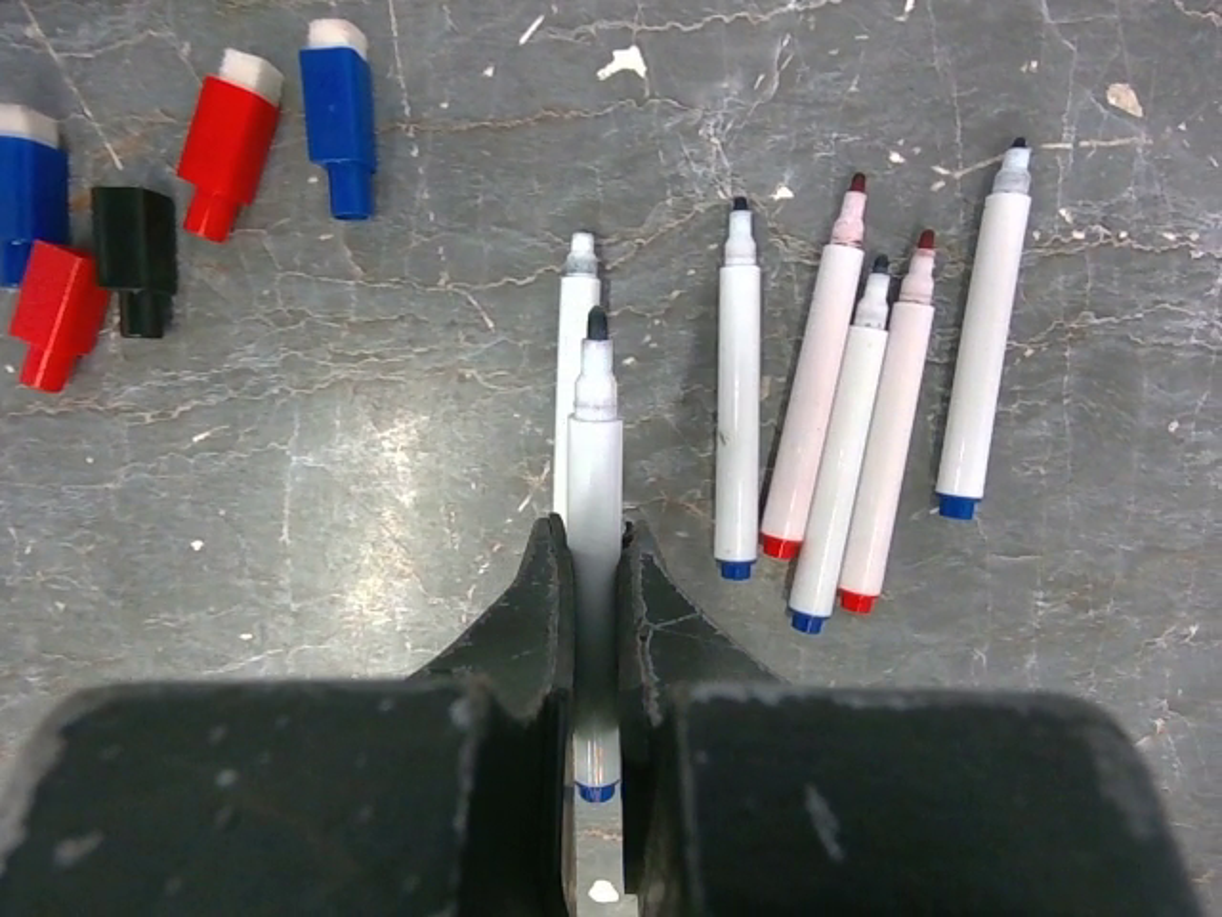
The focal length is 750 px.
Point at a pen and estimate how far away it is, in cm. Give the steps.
Pixel: (1003, 228)
Edges: (955, 518), (1016, 139)
Size in the image = sqrt((1016 - 955)^2 + (518 - 139)^2) = 384 px
Real size ≈ 8.4 cm
Distance = focal length * real size / size in the image = 750 * 8.4 / 384 = 16.4 cm
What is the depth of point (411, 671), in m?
0.19
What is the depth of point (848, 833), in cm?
3.1
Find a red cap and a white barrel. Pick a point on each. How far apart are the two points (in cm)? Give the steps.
Red cap: pixel (62, 300), depth ≈ 16.7 cm
White barrel: pixel (808, 411), depth ≈ 16.6 cm
Offset across the image ≈ 17.0 cm
Depth offset = 16.7 - 16.6 = 0.1 cm
Distance = sqrt(offset across the image^2 + depth offset^2) = sqrt(17.0^2 + 0.1^2) = 17.0 cm
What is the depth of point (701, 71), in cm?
16.7
